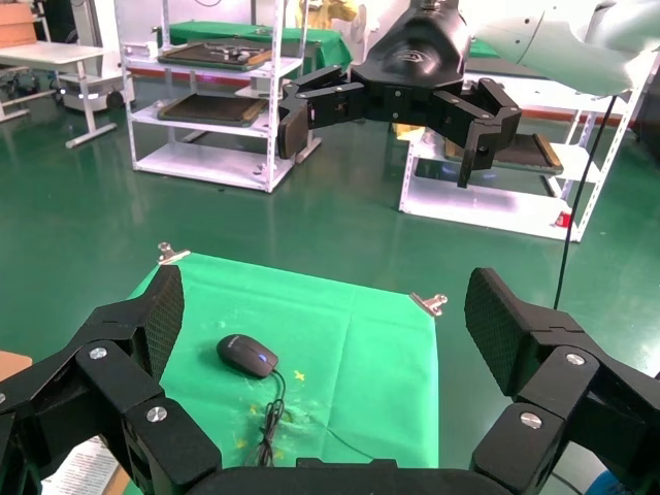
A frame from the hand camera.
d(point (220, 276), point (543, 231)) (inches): 82.1
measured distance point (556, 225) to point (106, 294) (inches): 90.1
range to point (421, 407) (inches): 26.2
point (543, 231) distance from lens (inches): 96.6
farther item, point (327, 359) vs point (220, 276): point (220, 276)
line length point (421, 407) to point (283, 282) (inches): 13.7
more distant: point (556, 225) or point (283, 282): point (556, 225)
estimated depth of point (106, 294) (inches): 71.5
